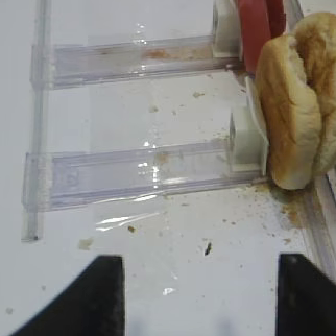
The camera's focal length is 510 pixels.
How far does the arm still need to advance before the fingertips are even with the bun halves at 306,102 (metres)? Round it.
0.15
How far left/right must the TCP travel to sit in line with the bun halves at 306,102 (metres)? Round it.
right 0.06
